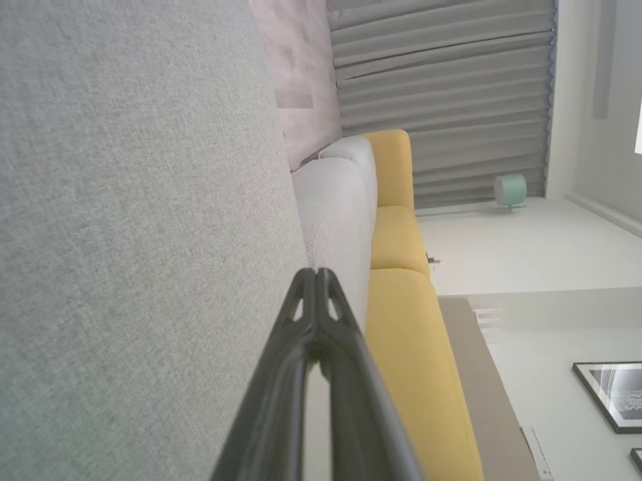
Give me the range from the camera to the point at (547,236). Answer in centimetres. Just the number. 251.7
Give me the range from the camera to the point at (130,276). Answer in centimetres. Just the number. 14.4
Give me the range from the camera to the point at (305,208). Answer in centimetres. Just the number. 75.3
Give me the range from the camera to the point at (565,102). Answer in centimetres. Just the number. 305.5
